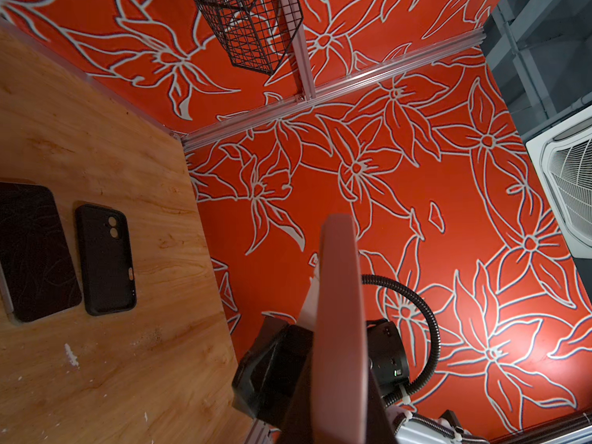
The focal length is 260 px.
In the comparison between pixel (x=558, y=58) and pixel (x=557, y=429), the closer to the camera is pixel (x=557, y=429).
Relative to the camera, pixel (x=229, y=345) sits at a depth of 27.0 inches.
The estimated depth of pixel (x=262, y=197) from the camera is 31.7 inches.
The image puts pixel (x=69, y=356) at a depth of 13.9 inches.
